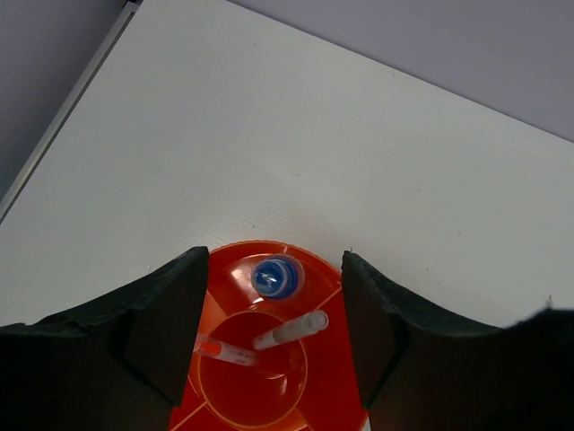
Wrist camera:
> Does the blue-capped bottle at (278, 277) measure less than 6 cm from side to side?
yep
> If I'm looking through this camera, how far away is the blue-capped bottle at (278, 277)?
16.5 cm
